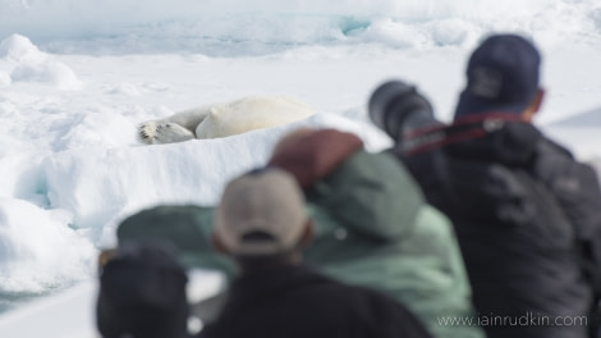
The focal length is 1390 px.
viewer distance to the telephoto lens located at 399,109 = 450.9 cm.
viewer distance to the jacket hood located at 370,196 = 373.7 cm.
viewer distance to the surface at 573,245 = 429.5 cm.
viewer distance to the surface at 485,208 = 417.3 cm.
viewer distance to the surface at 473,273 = 425.0 cm.
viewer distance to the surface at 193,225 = 400.3 cm.
